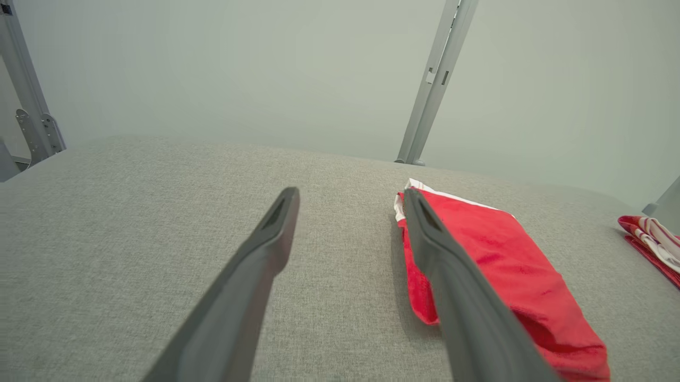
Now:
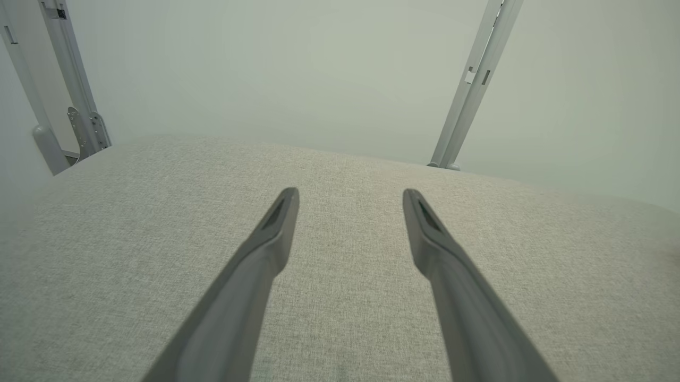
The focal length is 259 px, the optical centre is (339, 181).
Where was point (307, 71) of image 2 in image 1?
[274, 71]
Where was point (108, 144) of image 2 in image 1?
[62, 148]
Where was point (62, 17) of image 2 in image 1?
[8, 13]
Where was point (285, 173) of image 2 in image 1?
[250, 171]
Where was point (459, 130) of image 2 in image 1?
[422, 127]
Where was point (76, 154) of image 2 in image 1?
[27, 159]
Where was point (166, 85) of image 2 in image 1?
[125, 85]
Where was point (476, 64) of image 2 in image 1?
[435, 66]
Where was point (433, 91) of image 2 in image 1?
[397, 91]
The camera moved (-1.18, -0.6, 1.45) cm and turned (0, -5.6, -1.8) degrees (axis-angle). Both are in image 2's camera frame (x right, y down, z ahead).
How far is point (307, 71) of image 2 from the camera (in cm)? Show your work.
Same point in image 1: (274, 71)
Lens distortion: small
With the camera's turn undone = (274, 71) rotated by (0, 5.6, 1.8) degrees = (304, 72)
Disparity in x = 304 − 307 = -3 px, too small to triangulate
Estimated depth ≈ 63.6 cm
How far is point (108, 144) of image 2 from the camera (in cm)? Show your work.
Same point in image 1: (62, 148)
Lens distortion: too large to triangulate
Estimated depth ≈ 77.0 cm
